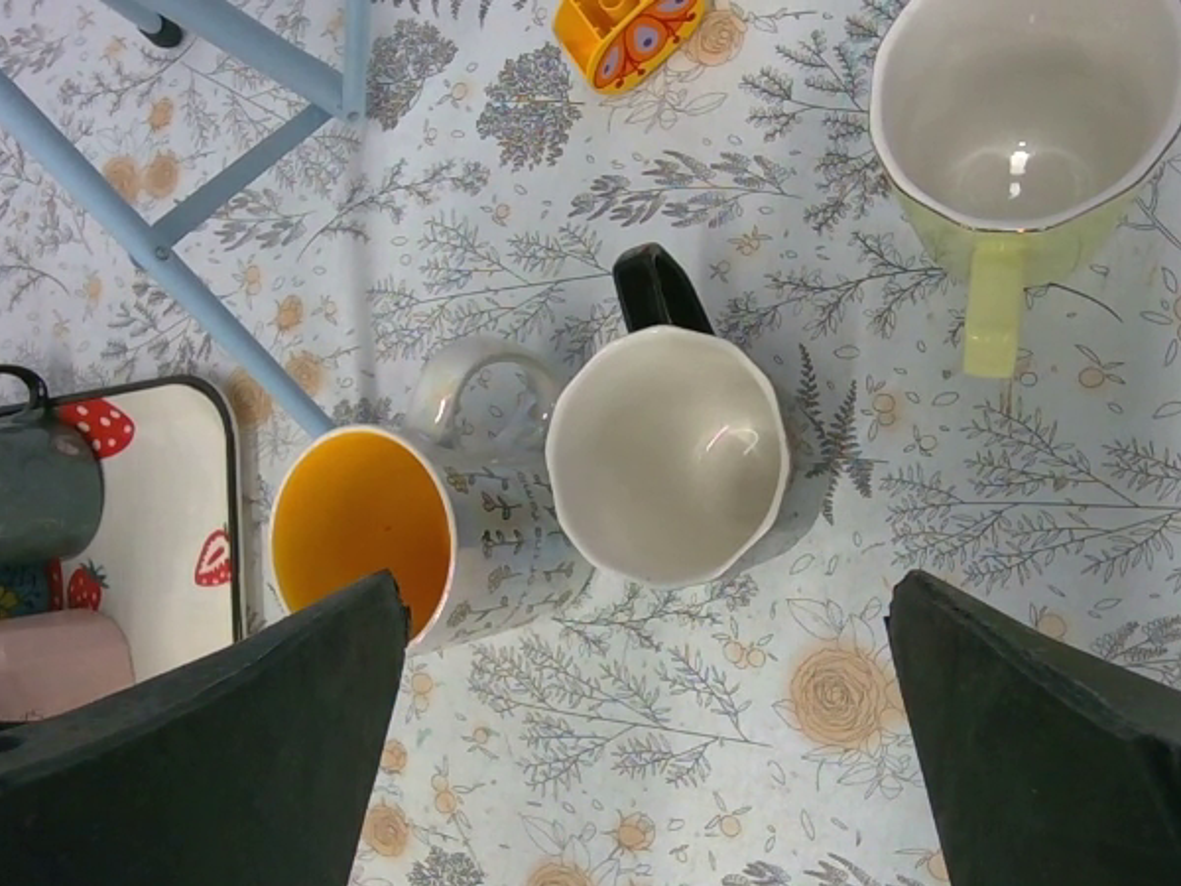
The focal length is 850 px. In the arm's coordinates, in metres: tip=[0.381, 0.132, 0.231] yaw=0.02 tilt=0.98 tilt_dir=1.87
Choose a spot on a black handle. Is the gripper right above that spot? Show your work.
Black handle: at (656, 290)
Spot straight below the gripper: (860, 550)
Offset right in the image ≈ -0.049 m
Offset up in the image ≈ 0.090 m
Image right, in the arm's axes = (cos(yaw), sin(yaw)) = (cos(0.02), sin(0.02)) = (1.000, 0.020)
Image up, in the arm's axes = (-sin(yaw), cos(yaw)) = (-0.020, 1.000)
Move = offset right × image right + offset up × image up = -0.049 × (1.000, 0.020) + 0.090 × (-0.020, 1.000) = (-0.051, 0.089) m
Goal = tip + move = (0.381, 0.132) + (-0.051, 0.089) = (0.330, 0.221) m
Length of the move = √((-0.051)² + 0.089²) = 0.103 m
Lined up (within 0.02 m)? 0.103 ≥ 0.02, so no
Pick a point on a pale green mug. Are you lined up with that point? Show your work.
Pale green mug: at (1026, 113)
Spot straight below the gripper: (860, 550)
Offset right in the image ≈ 0.069 m
Offset up in the image ≈ 0.171 m
Image right, in the arm's axes = (cos(yaw), sin(yaw)) = (cos(0.02), sin(0.02)) = (1.000, 0.020)
Image up, in the arm's axes = (-sin(yaw), cos(yaw)) = (-0.020, 1.000)
Move = offset right × image right + offset up × image up = 0.069 × (1.000, 0.020) + 0.171 × (-0.020, 1.000) = (0.066, 0.172) m
Goal = tip + move = (0.381, 0.132) + (0.066, 0.172) = (0.447, 0.304) m
Length of the move = √(0.066² + 0.172²) = 0.184 m
Lined up (within 0.02 m)? 0.184 ≥ 0.02, so no
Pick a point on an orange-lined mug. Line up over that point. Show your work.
Orange-lined mug: at (378, 497)
Spot straight below the gripper: (860, 550)
Offset right in the image ≈ -0.185 m
Offset up in the image ≈ 0.024 m
Image right, in the arm's axes = (cos(yaw), sin(yaw)) = (cos(0.02), sin(0.02)) = (1.000, 0.020)
Image up, in the arm's axes = (-sin(yaw), cos(yaw)) = (-0.020, 1.000)
Move = offset right × image right + offset up × image up = -0.185 × (1.000, 0.020) + 0.024 × (-0.020, 1.000) = (-0.185, 0.020) m
Goal = tip + move = (0.381, 0.132) + (-0.185, 0.020) = (0.196, 0.152) m
Length of the move = √((-0.185)² + 0.020²) = 0.186 m
Lined up before the move (within 0.02 m)? 0.186 ≥ 0.02, so no
